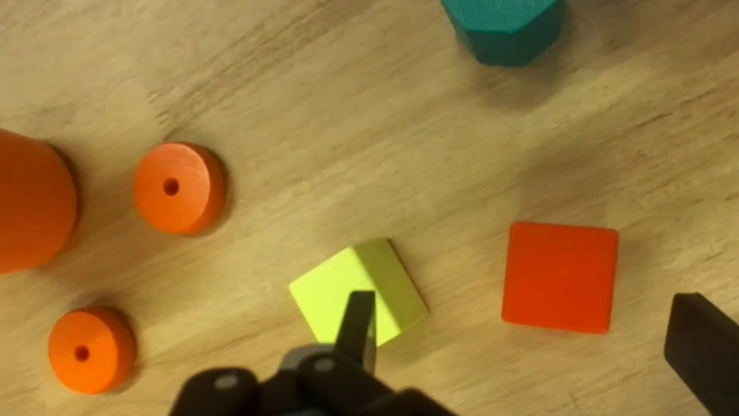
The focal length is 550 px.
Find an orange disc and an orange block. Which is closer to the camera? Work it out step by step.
Orange disc: pixel (179, 184), depth ≈ 22.4 cm
Orange block: pixel (561, 257), depth ≈ 16.9 cm
Depths: 16.9 < 22.4
Closer to the camera: orange block
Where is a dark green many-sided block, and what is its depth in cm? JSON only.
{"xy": [504, 8], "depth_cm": 16.1}
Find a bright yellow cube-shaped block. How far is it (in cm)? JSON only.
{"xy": [365, 268], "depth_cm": 18.4}
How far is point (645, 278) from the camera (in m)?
0.192
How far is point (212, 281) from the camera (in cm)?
22.8
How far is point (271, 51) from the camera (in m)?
0.218
